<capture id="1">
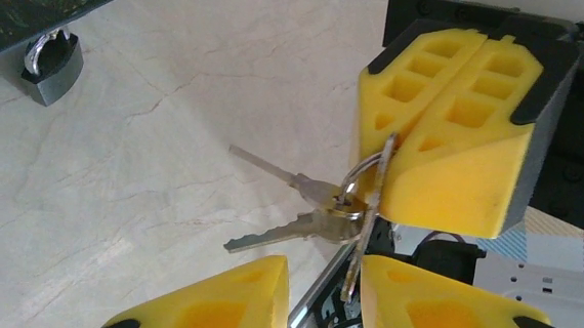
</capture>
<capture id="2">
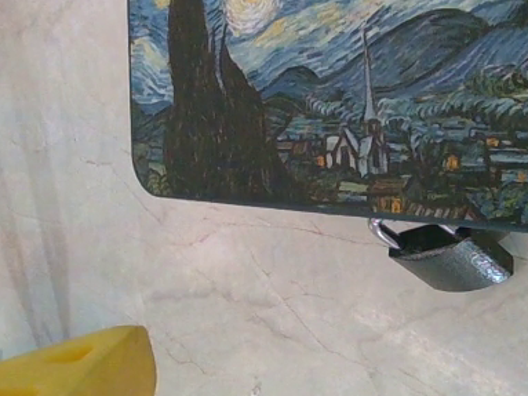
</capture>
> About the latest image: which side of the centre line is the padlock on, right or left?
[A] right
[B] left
[A]
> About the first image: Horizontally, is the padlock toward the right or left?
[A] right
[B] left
[B]
